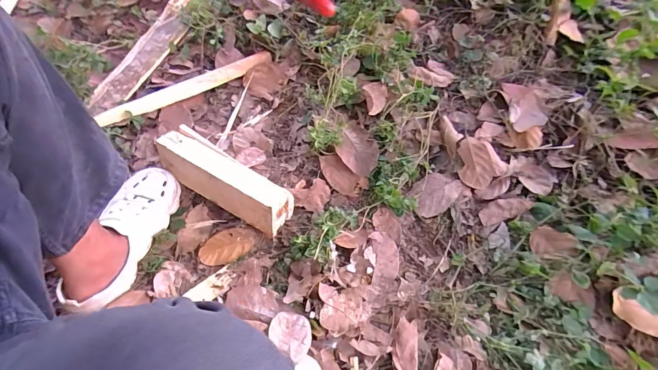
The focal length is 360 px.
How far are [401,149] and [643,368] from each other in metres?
0.507

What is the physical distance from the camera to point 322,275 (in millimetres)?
604

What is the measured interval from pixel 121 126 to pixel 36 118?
39.9cm

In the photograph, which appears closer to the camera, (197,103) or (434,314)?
(434,314)

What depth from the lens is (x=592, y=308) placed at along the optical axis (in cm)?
58.2

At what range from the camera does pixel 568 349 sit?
0.547m

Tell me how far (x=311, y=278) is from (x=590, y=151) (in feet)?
2.076

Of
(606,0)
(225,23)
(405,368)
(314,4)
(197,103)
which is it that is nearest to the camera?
(314,4)

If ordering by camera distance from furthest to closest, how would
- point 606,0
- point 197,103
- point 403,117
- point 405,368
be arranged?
point 606,0, point 197,103, point 403,117, point 405,368

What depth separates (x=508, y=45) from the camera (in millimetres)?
924

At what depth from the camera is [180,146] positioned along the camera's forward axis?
661 mm

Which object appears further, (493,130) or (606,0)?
(606,0)

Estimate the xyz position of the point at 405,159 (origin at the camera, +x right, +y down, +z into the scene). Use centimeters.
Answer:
(14.8, -4.9, 69.7)

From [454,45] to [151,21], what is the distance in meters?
0.772

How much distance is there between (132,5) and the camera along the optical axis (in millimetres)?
963

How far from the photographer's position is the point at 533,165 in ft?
2.449

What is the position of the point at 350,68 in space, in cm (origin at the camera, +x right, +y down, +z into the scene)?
(5.1, -27.6, 85.2)

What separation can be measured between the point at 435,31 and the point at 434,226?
53.0 centimetres

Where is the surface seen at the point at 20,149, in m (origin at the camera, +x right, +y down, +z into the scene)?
(-0.346, -0.040, 0.396)

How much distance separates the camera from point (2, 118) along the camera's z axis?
0.362m

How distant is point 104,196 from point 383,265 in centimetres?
46.5

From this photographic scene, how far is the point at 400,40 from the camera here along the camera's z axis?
847 mm

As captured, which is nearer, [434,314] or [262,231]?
[434,314]
